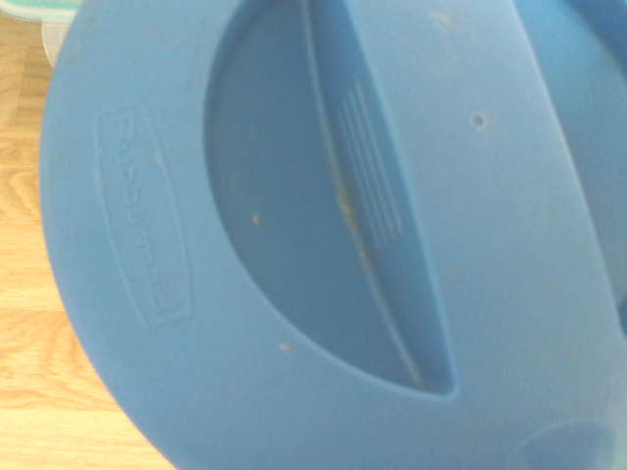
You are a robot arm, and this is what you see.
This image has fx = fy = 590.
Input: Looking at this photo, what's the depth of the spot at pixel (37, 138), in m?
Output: 0.336 metres
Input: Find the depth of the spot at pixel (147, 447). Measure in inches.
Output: 12.2 inches
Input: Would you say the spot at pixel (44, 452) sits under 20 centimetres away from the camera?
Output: No
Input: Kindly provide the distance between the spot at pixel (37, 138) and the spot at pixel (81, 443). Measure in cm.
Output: 16.7 centimetres
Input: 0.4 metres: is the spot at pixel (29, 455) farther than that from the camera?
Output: No
